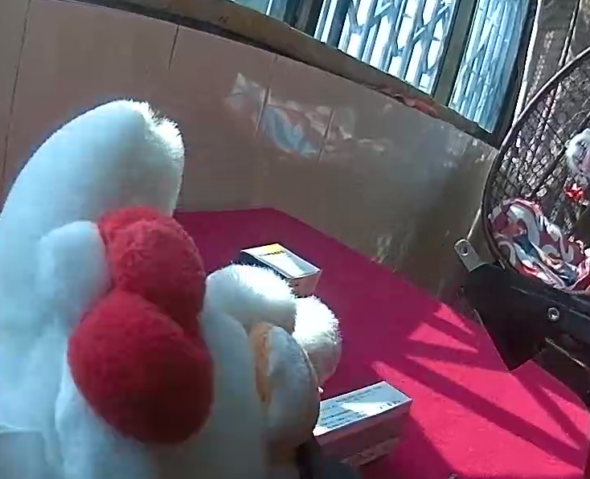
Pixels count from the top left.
**Is the spot at column 557, row 100 less than 93 centimeters from the camera? Return a boolean.**
False

**distance from camera to the spot at column 332, row 0 (centimeters)?**
101.9 centimeters.

**closer to camera: the spot at column 360, row 333 or the spot at column 392, row 254?**
That's the spot at column 360, row 333.

**From this vantage point, how far off is the spot at column 225, row 374 (centimeters)?**
It's roughly 7.7 centimeters from the lens.

**the depth at the spot at column 152, row 270 (centimeters)?**
Looks like 6.7 centimeters.

**How much distance lies between the spot at column 557, row 100 and the spot at column 332, row 0, point to point (centimeters)?**
Estimated: 109.5 centimeters.

